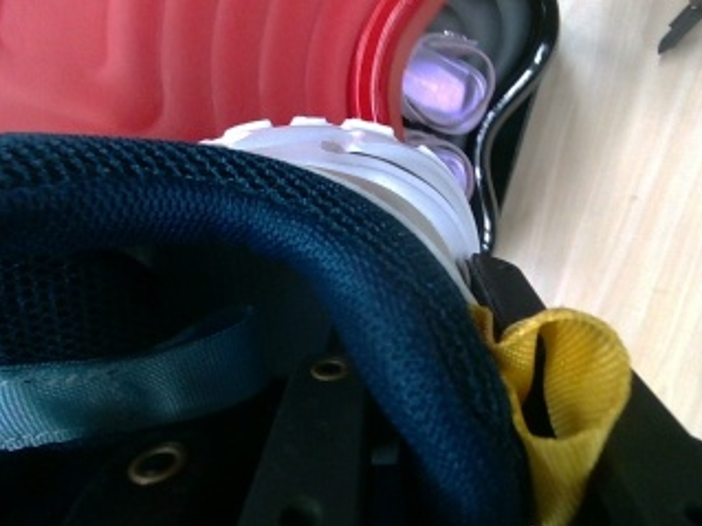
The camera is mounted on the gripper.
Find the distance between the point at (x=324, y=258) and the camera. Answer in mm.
~70 mm
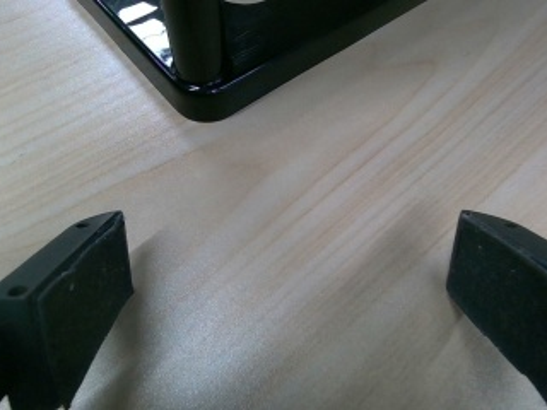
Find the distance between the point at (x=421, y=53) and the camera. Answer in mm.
~145 mm
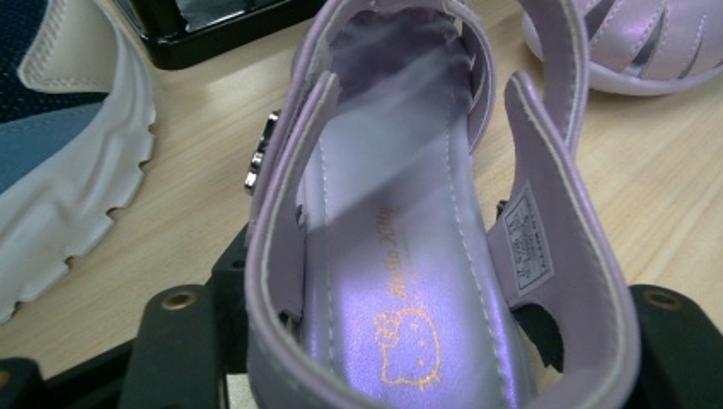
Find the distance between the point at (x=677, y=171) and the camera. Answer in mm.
~136 mm
